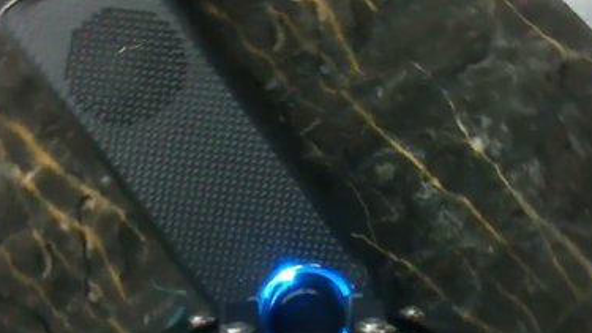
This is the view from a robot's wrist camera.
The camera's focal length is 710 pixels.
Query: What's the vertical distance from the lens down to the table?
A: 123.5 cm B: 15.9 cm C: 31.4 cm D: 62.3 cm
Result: C
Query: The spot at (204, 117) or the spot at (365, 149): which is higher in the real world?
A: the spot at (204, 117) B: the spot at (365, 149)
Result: A
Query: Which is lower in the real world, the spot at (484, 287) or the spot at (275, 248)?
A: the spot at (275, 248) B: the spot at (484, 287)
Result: B
